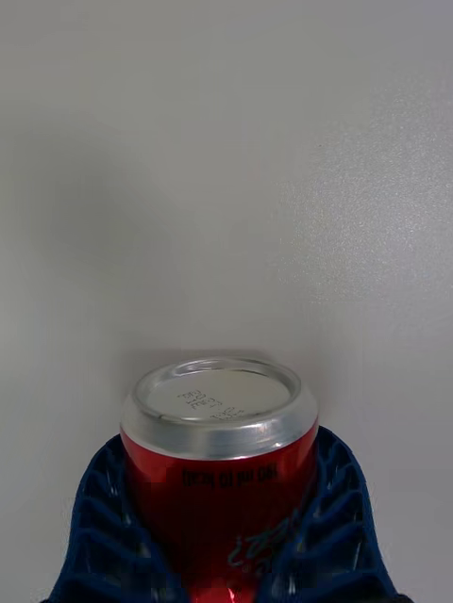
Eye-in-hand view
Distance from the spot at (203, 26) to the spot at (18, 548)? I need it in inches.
~7.8 inches
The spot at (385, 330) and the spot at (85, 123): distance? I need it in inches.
~4.7 inches
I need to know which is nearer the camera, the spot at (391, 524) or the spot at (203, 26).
the spot at (203, 26)
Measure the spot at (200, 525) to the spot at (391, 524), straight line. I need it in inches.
~3.2 inches
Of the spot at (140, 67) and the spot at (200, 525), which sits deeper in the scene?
the spot at (140, 67)
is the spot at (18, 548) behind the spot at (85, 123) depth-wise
yes
